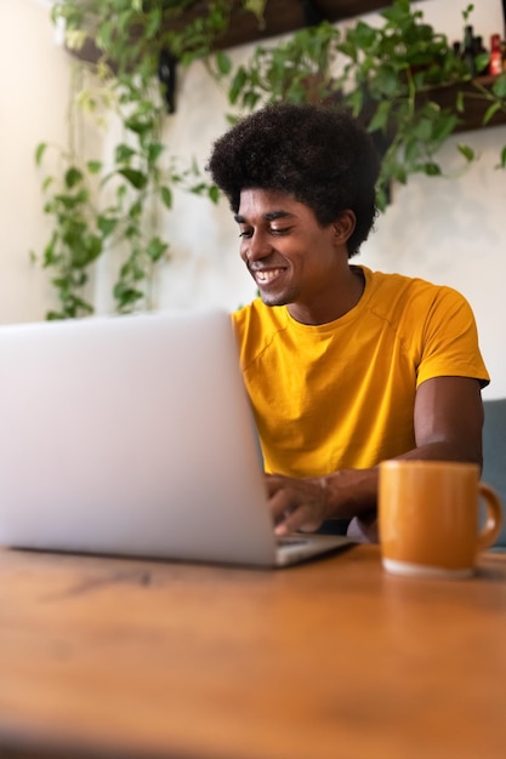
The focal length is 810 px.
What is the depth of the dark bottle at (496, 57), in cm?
223.2
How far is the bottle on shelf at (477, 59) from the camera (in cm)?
224.2
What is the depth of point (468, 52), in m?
2.264
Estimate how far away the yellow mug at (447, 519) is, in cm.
66.8
